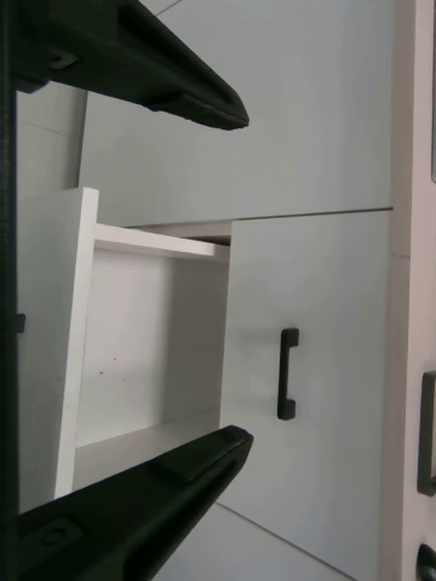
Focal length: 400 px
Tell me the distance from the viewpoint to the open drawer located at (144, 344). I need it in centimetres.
64.6 cm.
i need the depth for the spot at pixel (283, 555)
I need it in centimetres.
47.6 cm.
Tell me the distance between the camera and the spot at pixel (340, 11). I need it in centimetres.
43.5 cm.
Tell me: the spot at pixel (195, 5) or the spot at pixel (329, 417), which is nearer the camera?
The spot at pixel (329, 417).
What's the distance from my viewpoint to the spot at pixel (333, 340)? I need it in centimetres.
43.5 cm.
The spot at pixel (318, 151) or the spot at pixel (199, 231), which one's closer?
The spot at pixel (318, 151).
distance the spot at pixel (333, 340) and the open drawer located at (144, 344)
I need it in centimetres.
32.2 cm.
